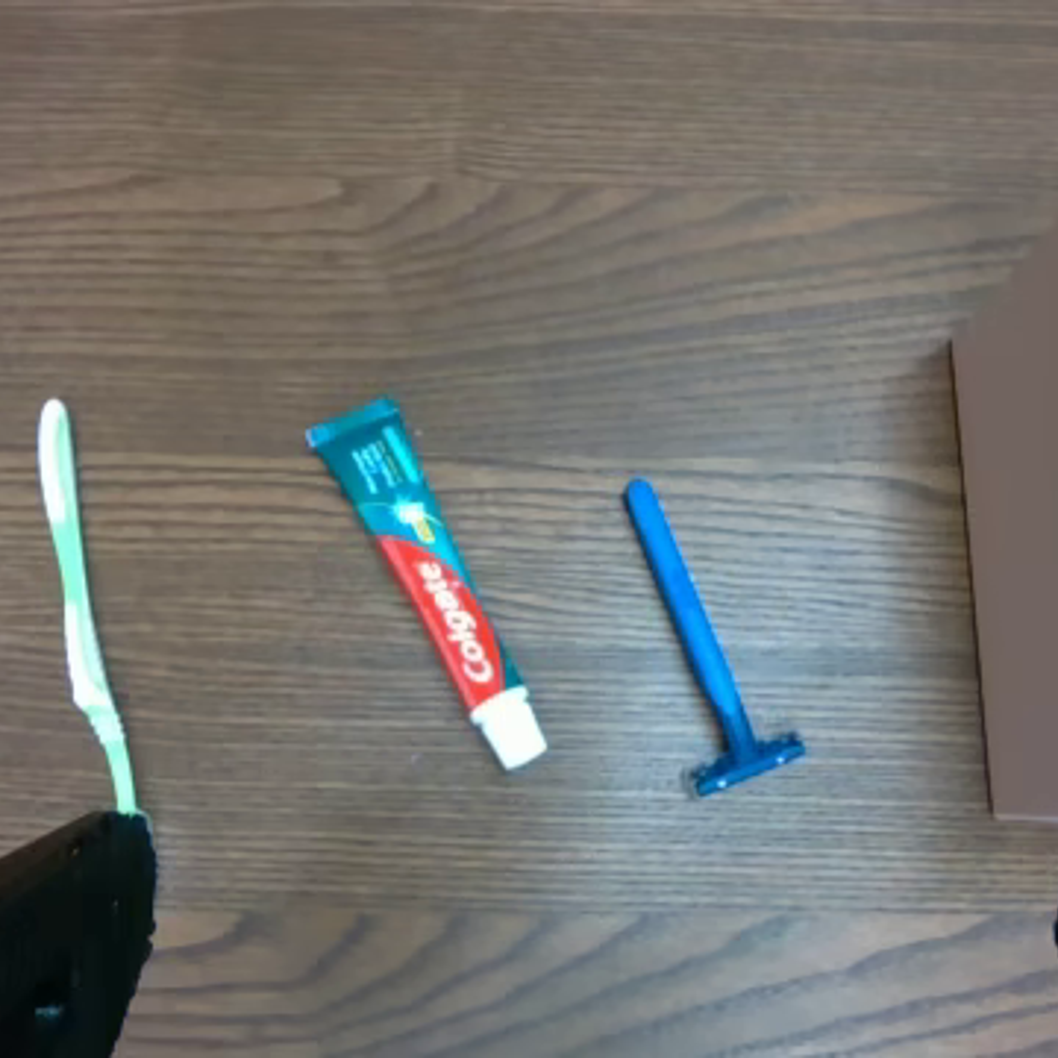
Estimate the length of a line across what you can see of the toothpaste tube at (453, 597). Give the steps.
Actual span ≈ 14.2 cm
Edges: (346, 414), (542, 749)
Span in pixels = √((542 − 346)² + (749 − 414)²) = 388 px
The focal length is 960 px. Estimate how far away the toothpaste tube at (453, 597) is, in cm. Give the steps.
Depth = focal length × actual span / span in pixels = 960 × 14.2 / 388 = 35.1 cm
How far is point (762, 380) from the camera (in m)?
0.375
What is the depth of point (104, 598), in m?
0.341
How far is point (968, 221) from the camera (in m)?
0.398
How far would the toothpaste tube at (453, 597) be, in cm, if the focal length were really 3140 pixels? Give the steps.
Depth = focal length × actual span / span in pixels = 3140 × 14.2 / 388 = 114.9 cm
